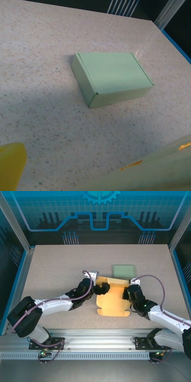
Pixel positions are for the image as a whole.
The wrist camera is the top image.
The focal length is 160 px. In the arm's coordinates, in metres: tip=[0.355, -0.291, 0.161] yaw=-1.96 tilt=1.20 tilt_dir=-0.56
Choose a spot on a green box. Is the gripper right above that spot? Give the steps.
Green box: at (111, 77)
Where the gripper would land: (58, 189)
Gap right in the picture ≈ 0.062 m
Gap up in the picture ≈ 0.186 m
Picture right, in the arm's axes = (cos(yaw), sin(yaw)) = (cos(-1.96), sin(-1.96)) = (-0.379, -0.925)
Picture up, in the arm's axes = (-sin(yaw), cos(yaw)) = (0.925, -0.379)
Move = gap right × picture right + gap up × picture up = 0.062 × (-0.379, -0.925) + 0.186 × (0.925, -0.379) = (0.149, -0.128) m
Target = tip + move = (0.355, -0.291) + (0.149, -0.128) = (0.504, -0.419) m
Distance to move = √(0.149² + (-0.128)²) = 0.196 m
Lined up (within 0.02 m)? 0.196 ≥ 0.02, so no
